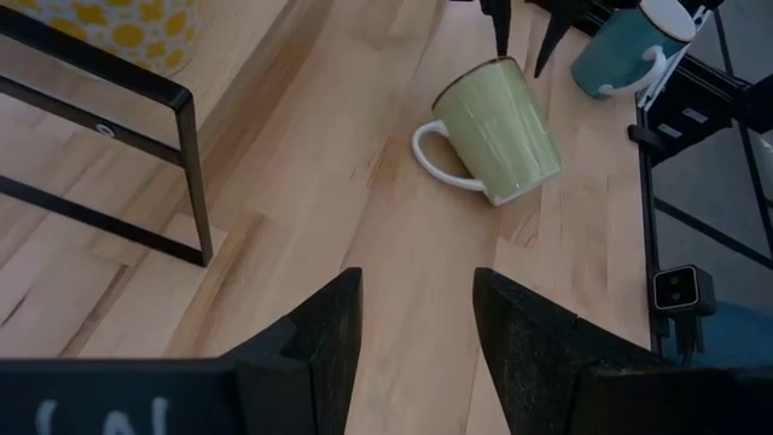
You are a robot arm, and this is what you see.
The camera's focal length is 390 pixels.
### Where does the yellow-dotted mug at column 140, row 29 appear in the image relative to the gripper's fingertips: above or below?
above

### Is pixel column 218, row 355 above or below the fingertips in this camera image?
below

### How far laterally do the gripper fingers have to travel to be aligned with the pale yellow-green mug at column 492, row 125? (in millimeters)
82 to the right

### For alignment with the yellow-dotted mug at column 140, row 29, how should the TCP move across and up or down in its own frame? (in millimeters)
113 to the left; 75 up

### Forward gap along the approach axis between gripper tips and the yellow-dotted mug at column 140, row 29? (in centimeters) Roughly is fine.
8

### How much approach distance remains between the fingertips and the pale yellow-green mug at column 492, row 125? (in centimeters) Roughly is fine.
27

